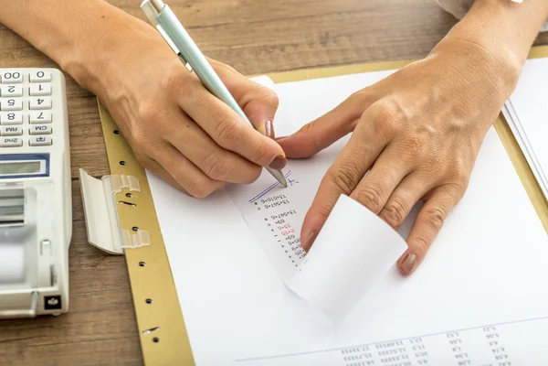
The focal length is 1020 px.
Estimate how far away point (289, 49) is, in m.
0.777
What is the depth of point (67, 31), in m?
0.731
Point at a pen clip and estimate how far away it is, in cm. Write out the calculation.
Location: (173, 47)
Edges: (157, 26), (191, 71)
Size in pixels = √((191 - 157)² + (71 - 26)²) = 56 px
Physical size ≈ 3.5 cm
Depth = focal length · physical size / size in pixels = 1020 · 3.5 / 56 = 63.8 cm
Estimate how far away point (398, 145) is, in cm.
67.8
